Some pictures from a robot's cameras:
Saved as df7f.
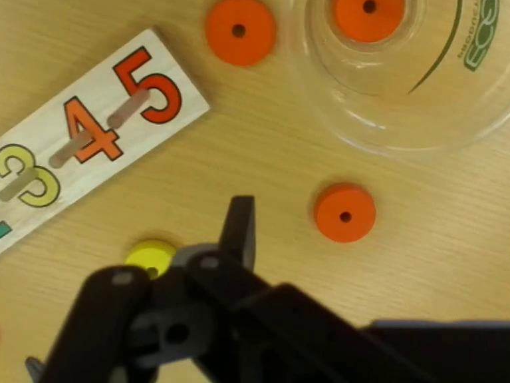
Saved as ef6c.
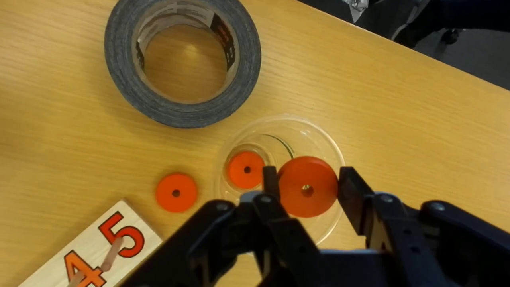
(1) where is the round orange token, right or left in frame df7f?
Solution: Right
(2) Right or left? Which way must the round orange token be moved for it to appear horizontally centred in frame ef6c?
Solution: Right
